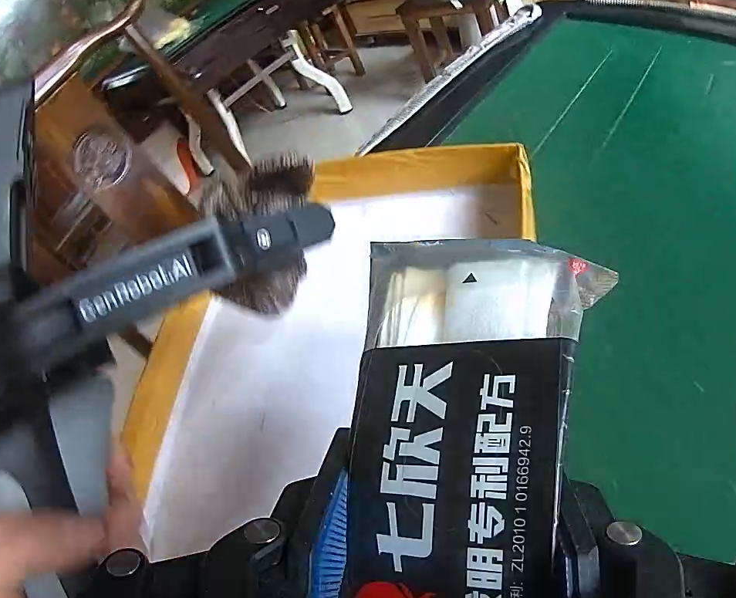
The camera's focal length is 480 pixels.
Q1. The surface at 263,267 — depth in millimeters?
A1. 183 mm

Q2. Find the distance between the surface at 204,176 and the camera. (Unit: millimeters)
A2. 2303 mm

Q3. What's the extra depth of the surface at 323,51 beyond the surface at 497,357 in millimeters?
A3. 2273 mm

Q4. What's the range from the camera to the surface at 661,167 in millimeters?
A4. 301 mm

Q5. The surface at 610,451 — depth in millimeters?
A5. 209 mm

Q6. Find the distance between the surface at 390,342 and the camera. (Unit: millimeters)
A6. 120 mm

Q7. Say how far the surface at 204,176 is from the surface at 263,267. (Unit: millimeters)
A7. 2354 mm

